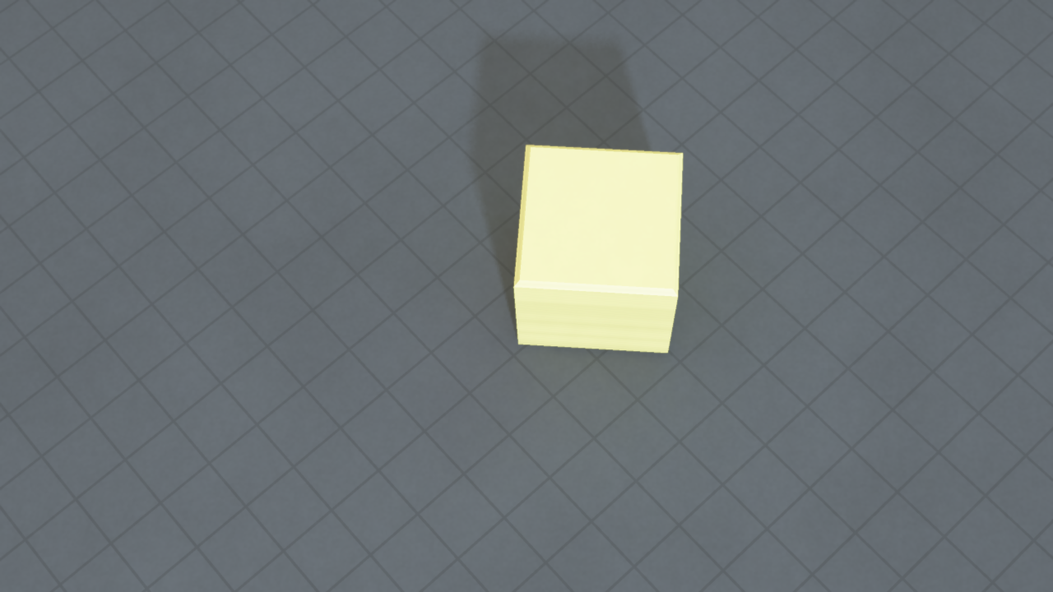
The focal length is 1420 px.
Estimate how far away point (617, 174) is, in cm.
24.2
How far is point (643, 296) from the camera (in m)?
0.23
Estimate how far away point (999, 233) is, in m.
0.27
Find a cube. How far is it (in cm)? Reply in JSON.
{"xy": [598, 248], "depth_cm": 23.7}
